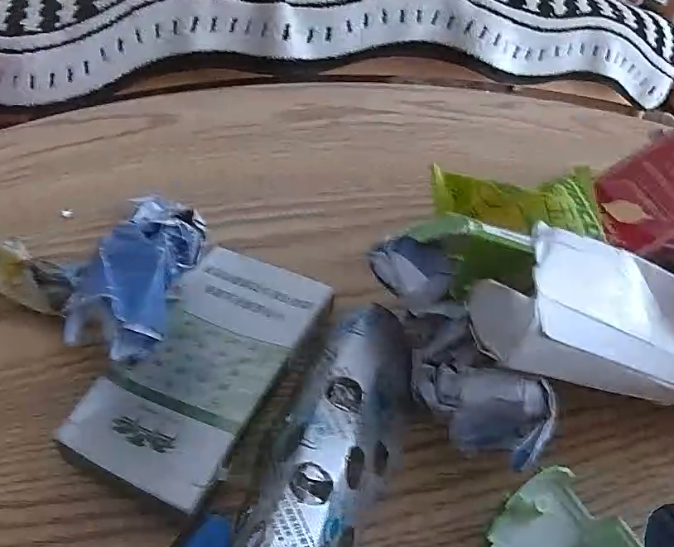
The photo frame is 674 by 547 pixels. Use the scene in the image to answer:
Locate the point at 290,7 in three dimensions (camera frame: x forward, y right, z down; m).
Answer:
(0.746, -0.092, -0.433)

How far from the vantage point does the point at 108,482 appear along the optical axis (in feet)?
0.469

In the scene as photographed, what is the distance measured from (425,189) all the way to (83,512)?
0.730ft

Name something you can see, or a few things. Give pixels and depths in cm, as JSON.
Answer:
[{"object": "white carton", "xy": [604, 336], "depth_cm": 12.9}, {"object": "round wooden table", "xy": [16, 179], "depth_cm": 27.0}, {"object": "silver blister pack", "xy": [311, 484], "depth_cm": 12.2}, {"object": "red box", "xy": [667, 184], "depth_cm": 20.9}, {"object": "grey-green box", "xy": [198, 377], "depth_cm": 15.5}]

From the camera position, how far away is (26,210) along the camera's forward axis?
0.808 ft

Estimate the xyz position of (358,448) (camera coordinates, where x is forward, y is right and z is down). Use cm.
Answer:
(13.6, 0.5, 4.9)

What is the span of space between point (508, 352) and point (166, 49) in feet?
2.645

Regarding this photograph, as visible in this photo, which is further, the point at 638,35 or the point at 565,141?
the point at 638,35

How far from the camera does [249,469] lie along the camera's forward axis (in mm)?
148

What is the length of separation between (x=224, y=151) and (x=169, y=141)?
40mm

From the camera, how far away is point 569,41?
2.861ft

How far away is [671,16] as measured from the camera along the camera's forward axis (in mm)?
946

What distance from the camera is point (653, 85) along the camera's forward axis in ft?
3.187

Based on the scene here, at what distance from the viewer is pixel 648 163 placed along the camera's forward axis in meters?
0.219

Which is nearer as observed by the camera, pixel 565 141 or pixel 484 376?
pixel 484 376

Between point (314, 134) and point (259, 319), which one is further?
point (314, 134)

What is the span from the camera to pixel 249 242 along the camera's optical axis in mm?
230

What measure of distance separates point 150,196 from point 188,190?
0.067 ft
